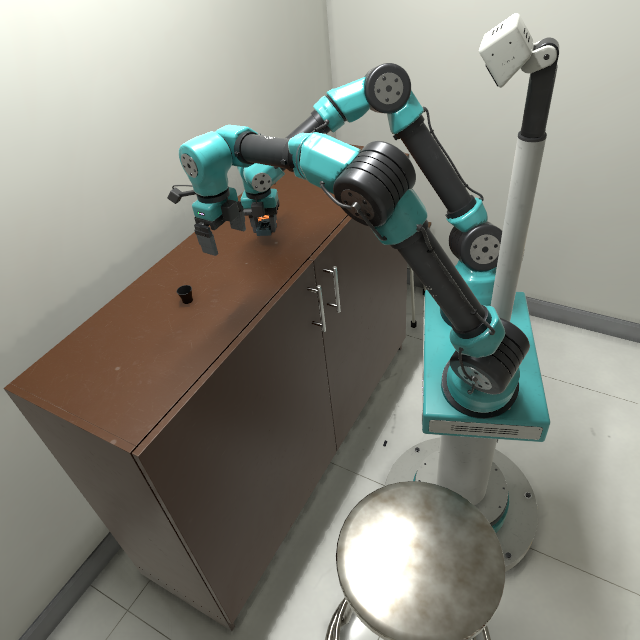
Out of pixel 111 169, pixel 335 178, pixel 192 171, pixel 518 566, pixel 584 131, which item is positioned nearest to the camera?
pixel 335 178

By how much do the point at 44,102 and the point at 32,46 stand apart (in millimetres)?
120

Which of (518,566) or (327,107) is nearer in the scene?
(327,107)

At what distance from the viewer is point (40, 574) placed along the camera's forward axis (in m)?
1.673

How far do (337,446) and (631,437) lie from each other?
116.1 cm

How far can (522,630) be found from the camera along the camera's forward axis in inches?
64.73

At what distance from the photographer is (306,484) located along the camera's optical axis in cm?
189.3

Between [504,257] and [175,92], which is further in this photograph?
[175,92]

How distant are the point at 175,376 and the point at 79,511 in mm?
878

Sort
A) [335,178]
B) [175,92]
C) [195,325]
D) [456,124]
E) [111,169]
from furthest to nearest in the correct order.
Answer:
[456,124] → [175,92] → [111,169] → [195,325] → [335,178]

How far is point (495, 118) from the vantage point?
7.111ft

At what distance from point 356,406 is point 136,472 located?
1.165 metres

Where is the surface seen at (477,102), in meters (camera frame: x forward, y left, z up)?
(2.163, -0.638, 0.881)

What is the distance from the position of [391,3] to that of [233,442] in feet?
5.849

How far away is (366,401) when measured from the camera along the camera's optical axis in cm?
225.0

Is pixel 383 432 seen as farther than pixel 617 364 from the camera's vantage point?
No

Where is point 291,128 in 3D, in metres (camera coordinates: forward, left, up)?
(2.234, 0.119, 0.801)

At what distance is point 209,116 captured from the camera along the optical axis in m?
1.786

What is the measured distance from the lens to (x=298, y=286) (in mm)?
1441

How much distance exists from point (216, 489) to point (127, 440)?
35.3 cm

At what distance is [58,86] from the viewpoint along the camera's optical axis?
1.300 metres

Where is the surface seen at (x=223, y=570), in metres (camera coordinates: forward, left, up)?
(1.503, 0.271, -0.705)

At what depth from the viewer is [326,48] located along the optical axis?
230.5 centimetres
